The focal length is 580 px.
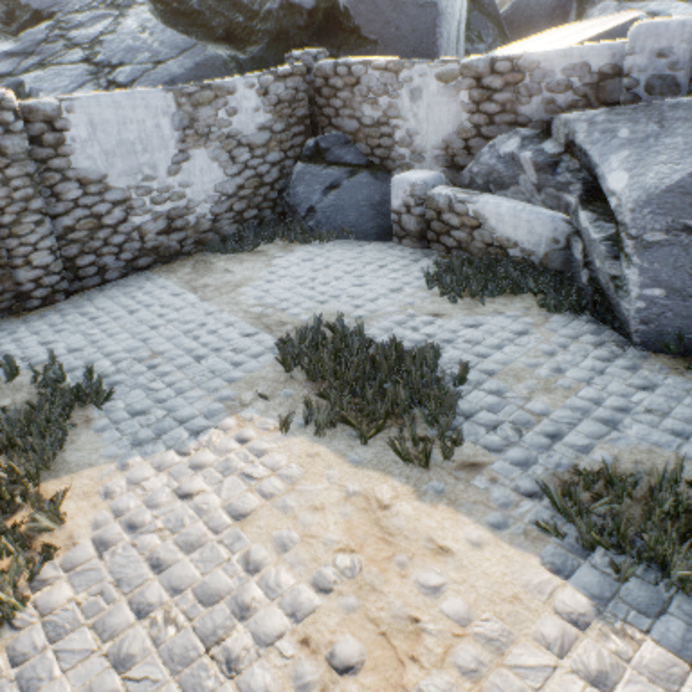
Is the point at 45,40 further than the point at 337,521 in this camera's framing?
Yes

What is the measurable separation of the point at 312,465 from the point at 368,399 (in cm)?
96

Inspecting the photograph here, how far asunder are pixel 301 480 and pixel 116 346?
368 centimetres

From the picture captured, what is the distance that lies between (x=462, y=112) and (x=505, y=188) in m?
1.56

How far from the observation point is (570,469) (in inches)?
200

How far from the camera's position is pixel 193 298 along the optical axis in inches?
339

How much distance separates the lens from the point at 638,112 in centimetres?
683

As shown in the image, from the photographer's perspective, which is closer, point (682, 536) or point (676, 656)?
point (676, 656)

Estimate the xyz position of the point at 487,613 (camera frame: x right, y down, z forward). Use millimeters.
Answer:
(879, 1671, 4003)

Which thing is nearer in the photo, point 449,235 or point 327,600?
point 327,600

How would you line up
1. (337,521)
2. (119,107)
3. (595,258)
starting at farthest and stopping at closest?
(119,107) > (595,258) > (337,521)

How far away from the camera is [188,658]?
12.5 feet

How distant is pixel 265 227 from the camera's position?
35.3 feet

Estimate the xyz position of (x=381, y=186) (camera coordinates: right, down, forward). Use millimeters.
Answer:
(631, -2997, 10511)

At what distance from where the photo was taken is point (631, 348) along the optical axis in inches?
261

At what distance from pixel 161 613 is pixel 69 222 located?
6.65 meters

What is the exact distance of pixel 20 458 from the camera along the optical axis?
5330 mm

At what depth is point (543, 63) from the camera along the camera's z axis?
7.95 meters

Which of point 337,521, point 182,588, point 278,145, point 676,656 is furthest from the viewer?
point 278,145

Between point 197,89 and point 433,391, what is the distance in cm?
690

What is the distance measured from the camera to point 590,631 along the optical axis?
3880mm

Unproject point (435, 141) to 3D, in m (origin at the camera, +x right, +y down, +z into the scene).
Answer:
(1.50, -3.52, 9.62)

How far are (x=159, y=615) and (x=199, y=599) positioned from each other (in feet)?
0.90
